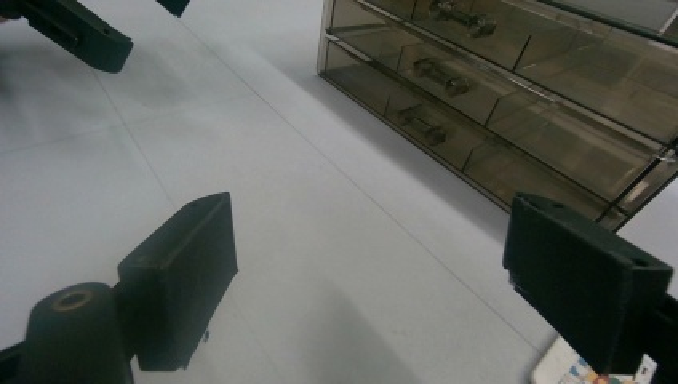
Give the depth of the small drawer pulls seen at (446, 79) relative to the camera.
[1] 43.1 cm
[2] 20.3 cm
2
How far is the point at (491, 322) from me, looking through this camera?
[1] 36.6 cm
[2] 23.6 cm
[3] 15.2 cm
[4] 9.8 cm
3
Guess how far the point at (499, 77) is from the lens.
[1] 33.2 cm
[2] 18.0 cm
[3] 61.1 cm
[4] 112.5 cm
2
The point at (408, 205) is how far from the camera?
[1] 10.5 cm
[2] 19.9 cm
[3] 37.7 cm
2
